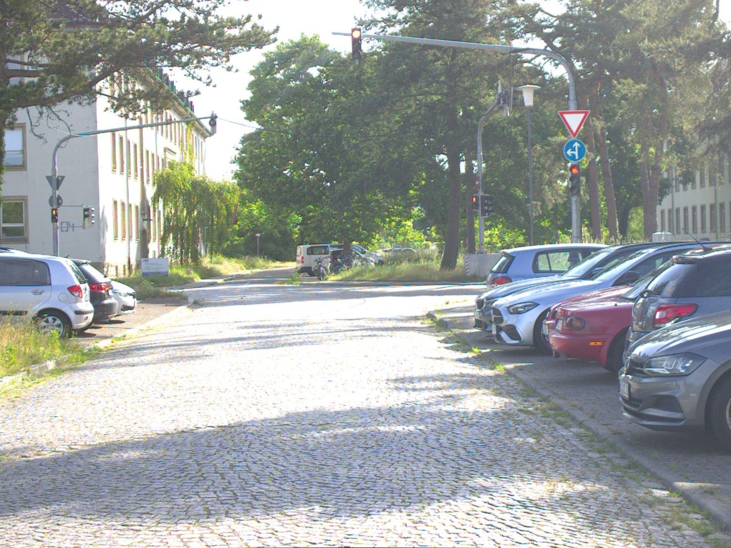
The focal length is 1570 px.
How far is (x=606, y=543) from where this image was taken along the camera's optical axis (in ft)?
27.0

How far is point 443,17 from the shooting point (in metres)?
70.2

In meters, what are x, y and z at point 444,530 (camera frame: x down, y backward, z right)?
(1.36, -8.33, 0.42)

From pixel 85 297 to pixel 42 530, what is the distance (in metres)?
17.6

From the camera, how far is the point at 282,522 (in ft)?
28.3

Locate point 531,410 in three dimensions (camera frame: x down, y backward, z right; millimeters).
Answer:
(1314, -15150, 1599)

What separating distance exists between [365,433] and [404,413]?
1734 mm

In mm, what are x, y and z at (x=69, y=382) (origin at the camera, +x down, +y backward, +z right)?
(1297, -18877, -3572)

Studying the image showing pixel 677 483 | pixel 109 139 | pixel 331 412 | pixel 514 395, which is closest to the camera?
pixel 677 483

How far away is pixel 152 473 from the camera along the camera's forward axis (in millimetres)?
10528

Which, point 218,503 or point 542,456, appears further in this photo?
point 542,456

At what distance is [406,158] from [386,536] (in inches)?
2373

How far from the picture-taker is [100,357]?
75.9 ft

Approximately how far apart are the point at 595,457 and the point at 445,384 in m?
5.76

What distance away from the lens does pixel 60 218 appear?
74.6 meters

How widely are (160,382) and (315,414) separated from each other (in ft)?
14.0

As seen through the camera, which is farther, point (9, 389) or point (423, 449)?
point (9, 389)

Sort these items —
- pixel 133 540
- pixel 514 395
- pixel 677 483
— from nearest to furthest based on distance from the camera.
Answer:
pixel 133 540 < pixel 677 483 < pixel 514 395

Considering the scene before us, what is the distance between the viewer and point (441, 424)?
1355 cm

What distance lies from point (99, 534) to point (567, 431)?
6.03 m

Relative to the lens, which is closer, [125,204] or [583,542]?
[583,542]

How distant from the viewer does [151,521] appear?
28.3 ft

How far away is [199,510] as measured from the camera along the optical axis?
909 cm
